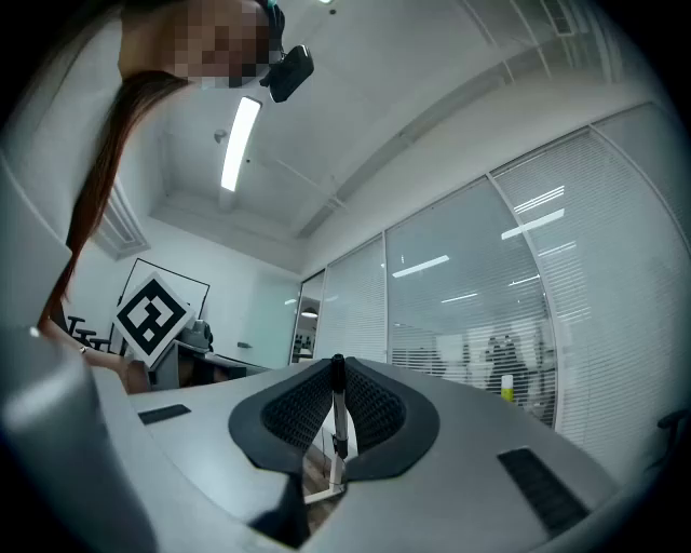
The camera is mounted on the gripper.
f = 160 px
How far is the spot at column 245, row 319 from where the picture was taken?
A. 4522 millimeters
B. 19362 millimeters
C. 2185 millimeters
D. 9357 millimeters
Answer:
C
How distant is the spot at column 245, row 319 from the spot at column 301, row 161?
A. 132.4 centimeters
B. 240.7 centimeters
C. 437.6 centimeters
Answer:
B
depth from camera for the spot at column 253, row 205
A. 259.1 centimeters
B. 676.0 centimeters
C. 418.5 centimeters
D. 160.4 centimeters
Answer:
A
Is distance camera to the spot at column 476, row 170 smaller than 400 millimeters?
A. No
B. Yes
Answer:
A
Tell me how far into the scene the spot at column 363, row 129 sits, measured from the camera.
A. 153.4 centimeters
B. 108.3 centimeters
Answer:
A
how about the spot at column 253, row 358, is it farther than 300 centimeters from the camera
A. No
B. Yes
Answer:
A
